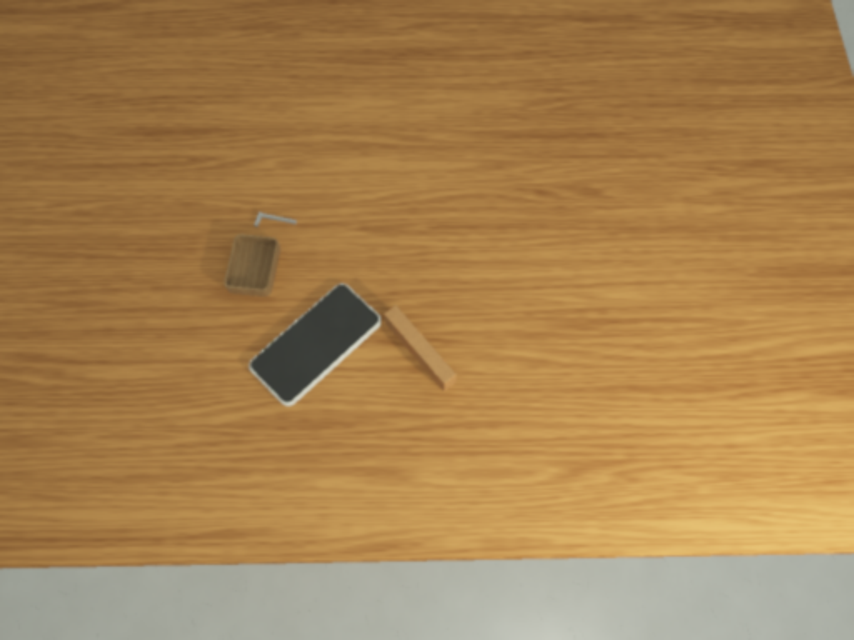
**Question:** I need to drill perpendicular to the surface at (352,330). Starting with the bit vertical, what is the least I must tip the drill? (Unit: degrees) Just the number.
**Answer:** 1

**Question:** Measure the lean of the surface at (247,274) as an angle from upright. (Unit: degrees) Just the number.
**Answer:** 90

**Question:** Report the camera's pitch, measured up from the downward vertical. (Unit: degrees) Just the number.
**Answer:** 22

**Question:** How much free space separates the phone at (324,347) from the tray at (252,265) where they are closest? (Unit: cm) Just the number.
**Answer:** 5

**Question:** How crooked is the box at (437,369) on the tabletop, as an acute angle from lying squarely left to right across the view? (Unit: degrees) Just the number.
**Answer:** 51

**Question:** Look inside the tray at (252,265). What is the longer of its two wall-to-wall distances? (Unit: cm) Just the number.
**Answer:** 7

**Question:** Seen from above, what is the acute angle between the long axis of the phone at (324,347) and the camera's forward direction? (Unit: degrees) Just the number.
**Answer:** 45

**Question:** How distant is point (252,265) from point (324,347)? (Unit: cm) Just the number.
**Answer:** 14

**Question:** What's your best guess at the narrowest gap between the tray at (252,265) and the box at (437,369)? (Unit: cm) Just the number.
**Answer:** 14

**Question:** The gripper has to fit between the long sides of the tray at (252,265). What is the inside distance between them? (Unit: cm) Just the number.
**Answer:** 5

